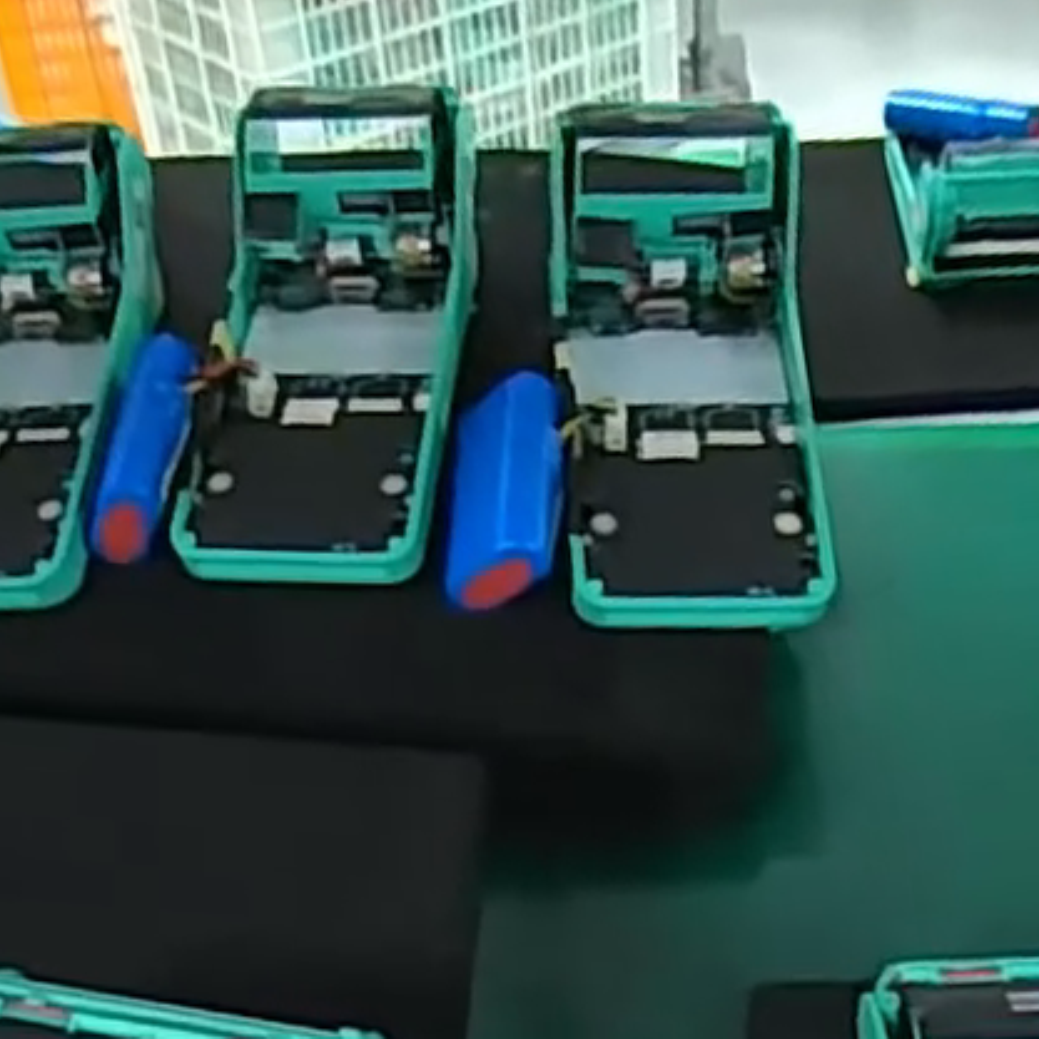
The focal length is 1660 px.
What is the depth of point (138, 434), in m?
0.487
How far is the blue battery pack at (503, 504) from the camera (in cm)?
48.0
